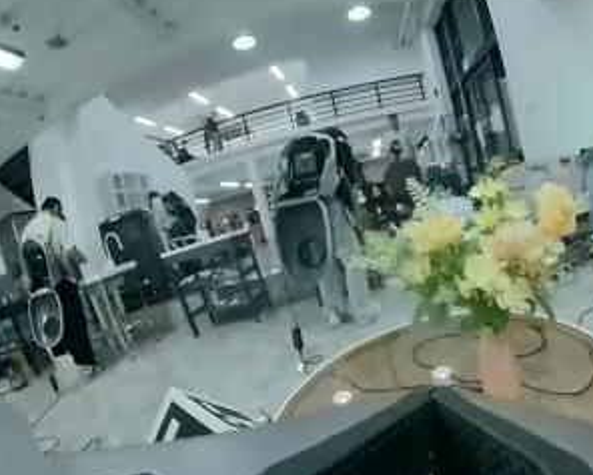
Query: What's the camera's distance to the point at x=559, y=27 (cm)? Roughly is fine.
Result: 184 centimeters.
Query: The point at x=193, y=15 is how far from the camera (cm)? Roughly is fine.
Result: The point at x=193, y=15 sits about 269 centimeters away.
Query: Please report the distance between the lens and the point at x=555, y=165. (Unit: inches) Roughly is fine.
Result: 80 inches from the camera.
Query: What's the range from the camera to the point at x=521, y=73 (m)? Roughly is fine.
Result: Roughly 2.72 meters from the viewpoint.
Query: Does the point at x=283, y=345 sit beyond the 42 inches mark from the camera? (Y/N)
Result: Y
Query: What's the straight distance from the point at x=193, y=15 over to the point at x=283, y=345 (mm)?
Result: Roughly 3004 millimeters.
